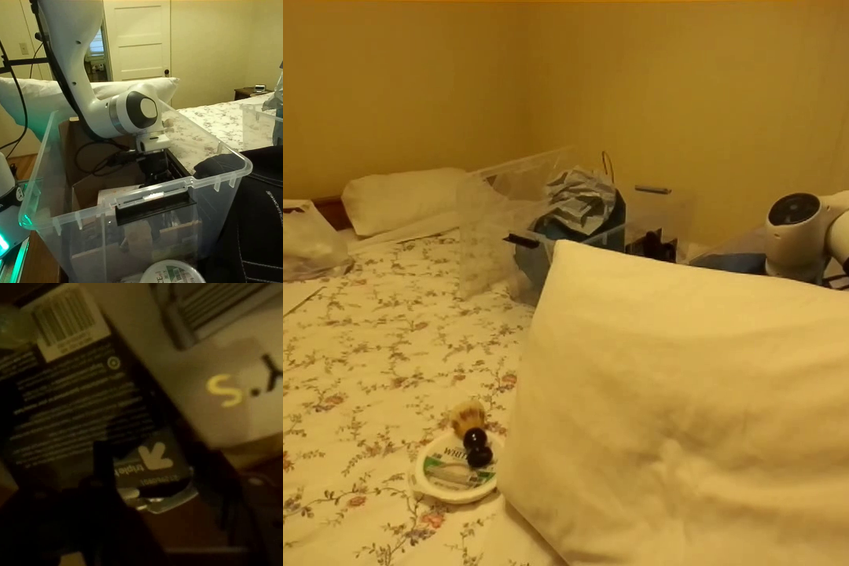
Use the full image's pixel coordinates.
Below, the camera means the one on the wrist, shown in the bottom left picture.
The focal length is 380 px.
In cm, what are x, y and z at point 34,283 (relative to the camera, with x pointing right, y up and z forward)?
(-4.3, 5.7, 14.5)

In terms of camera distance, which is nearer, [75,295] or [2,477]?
[75,295]

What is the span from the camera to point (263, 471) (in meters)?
0.21

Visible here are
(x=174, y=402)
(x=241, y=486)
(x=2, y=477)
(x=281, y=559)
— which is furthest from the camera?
(x=2, y=477)

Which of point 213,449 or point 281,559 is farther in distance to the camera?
point 213,449

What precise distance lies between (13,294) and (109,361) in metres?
0.05

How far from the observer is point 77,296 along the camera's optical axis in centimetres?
14.2

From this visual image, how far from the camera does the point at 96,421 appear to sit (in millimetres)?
160

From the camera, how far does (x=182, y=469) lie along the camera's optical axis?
0.17 metres

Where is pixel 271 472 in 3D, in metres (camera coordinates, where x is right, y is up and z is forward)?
(0.065, -0.024, 0.204)

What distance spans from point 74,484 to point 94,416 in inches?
1.50

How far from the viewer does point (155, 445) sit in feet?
0.53

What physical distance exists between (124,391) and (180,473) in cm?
4.3

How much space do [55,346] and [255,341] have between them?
7.6 centimetres

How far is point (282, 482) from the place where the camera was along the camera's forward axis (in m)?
0.20

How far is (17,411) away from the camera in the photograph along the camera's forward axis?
169 millimetres

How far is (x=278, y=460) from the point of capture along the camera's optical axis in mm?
202
